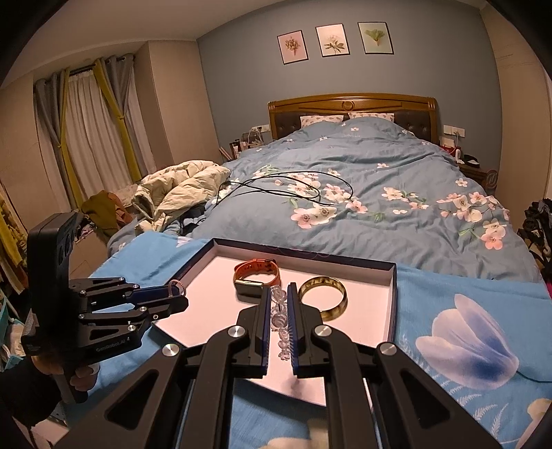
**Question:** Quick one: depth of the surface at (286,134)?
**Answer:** 214.5 centimeters.

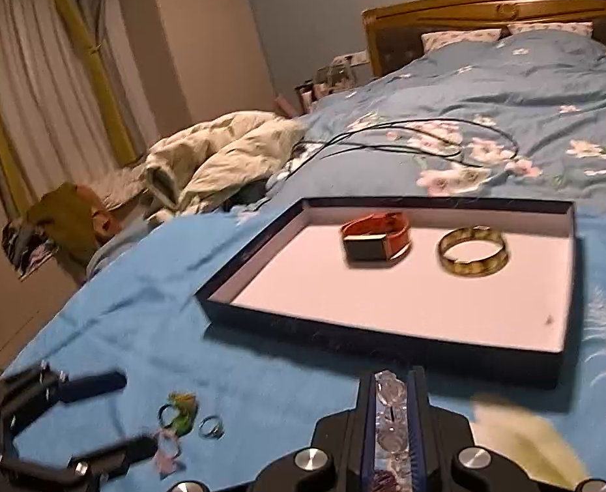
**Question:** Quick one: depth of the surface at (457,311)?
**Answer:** 27.0 centimeters.

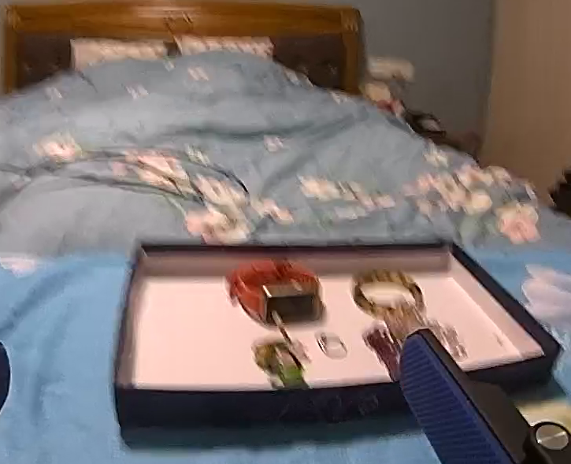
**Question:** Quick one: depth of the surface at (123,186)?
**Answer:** 70.3 centimeters.

